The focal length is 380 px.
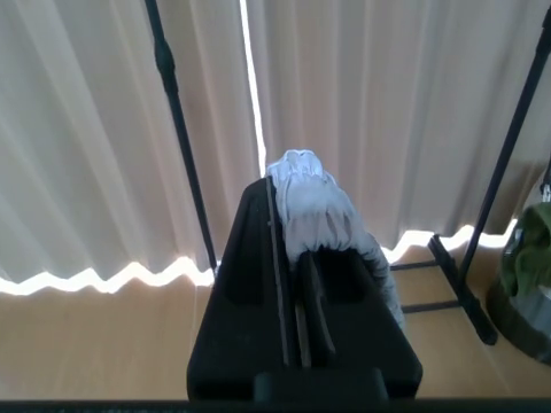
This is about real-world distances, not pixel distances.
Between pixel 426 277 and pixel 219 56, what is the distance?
0.918 m

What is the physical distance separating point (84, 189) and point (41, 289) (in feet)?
1.667

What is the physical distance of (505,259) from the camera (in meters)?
0.828

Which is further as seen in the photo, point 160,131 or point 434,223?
point 434,223

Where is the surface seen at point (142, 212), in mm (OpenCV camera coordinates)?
(-399, 19, 1104)

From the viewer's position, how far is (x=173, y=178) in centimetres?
103.7

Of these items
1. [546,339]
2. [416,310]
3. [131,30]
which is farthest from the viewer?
[416,310]

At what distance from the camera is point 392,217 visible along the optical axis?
47.73 inches

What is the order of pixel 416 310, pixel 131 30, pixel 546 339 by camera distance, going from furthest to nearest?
pixel 416 310
pixel 546 339
pixel 131 30

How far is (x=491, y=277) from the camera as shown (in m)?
1.199

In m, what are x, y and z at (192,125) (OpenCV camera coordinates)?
(-0.215, -0.209, 0.955)

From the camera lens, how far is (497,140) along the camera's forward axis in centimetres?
107.6

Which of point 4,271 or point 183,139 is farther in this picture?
point 4,271

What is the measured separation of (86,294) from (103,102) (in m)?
0.736

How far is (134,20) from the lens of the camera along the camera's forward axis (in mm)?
750

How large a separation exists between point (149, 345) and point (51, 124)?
69.0 centimetres

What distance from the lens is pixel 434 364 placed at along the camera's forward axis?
1.024 metres

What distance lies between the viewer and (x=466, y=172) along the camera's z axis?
1141 millimetres

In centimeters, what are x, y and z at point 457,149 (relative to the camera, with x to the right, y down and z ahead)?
(51.2, -16.1, 108.5)

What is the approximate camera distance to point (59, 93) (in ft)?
2.823

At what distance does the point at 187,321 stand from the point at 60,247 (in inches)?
19.09

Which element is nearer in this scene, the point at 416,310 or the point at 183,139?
the point at 183,139

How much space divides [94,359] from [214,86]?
34.44 inches
